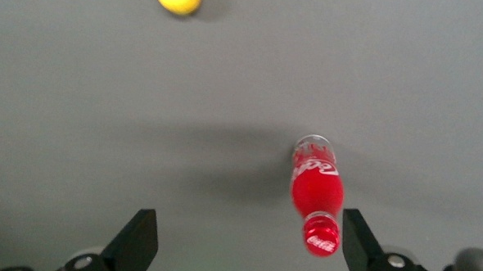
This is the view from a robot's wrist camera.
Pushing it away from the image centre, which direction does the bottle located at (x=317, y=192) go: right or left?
right
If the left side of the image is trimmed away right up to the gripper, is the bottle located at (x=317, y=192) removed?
no
